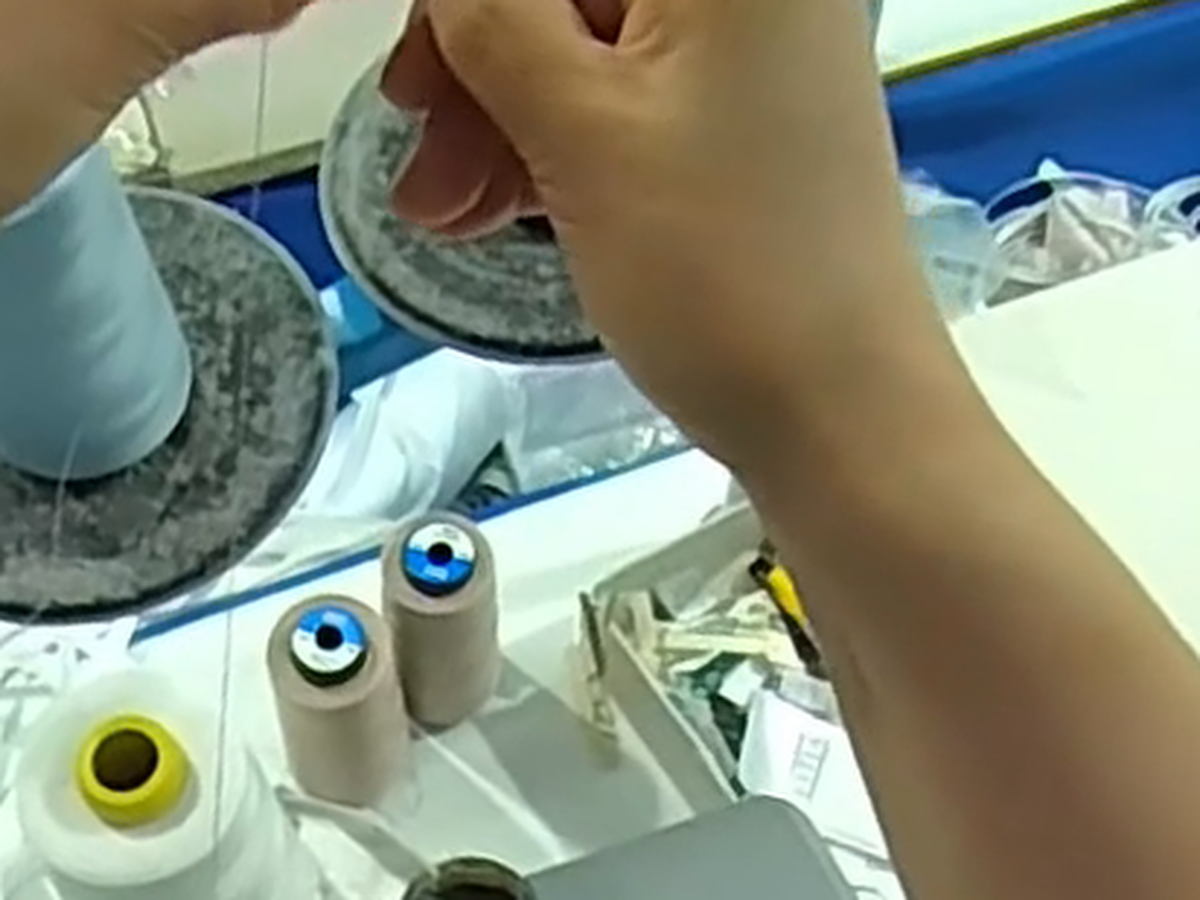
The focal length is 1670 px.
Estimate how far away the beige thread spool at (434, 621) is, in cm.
66.7
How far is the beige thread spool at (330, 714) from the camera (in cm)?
64.9
